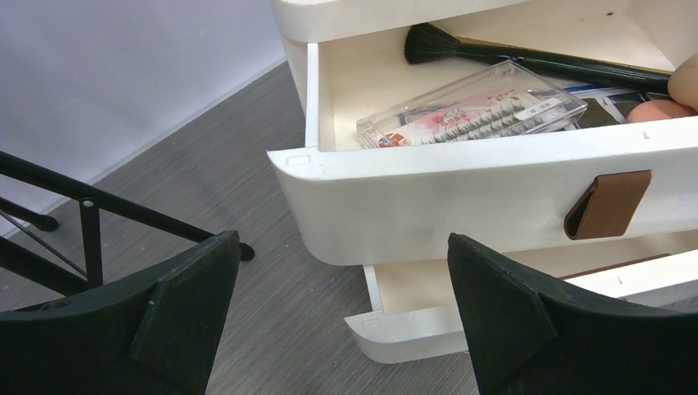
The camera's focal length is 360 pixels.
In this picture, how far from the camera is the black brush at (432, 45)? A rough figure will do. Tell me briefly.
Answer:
Approximately 23 cm.
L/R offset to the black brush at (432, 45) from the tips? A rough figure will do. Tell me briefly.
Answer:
For the black brush at (432, 45): 6 cm to the right.
